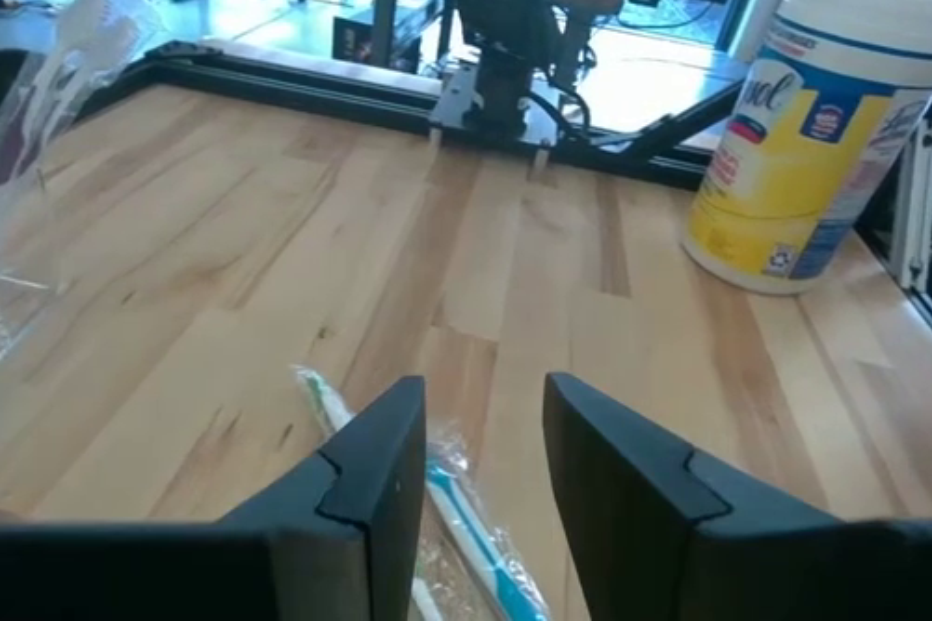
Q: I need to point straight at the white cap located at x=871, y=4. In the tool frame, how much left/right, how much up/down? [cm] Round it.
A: Right: 24 cm, up: 9 cm
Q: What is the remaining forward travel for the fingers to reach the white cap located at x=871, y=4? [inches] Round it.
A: 11 in
